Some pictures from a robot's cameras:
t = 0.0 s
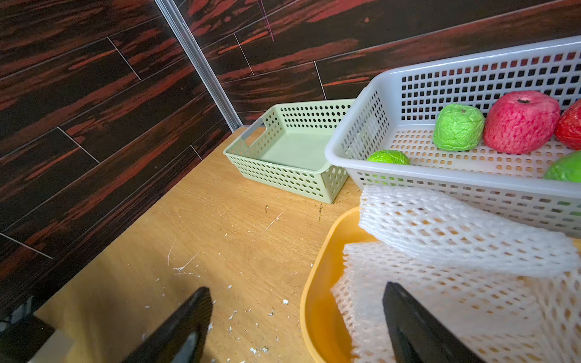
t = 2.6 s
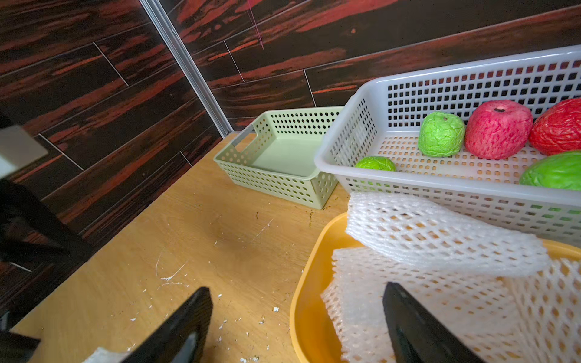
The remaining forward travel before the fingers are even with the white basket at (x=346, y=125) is 0.294 metres.
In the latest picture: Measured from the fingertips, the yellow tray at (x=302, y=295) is 0.134 metres away.
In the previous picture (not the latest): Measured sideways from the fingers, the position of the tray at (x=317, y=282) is 0.024 metres to the right.
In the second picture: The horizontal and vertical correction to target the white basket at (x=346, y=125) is 0.088 metres to the right and 0.008 metres up.
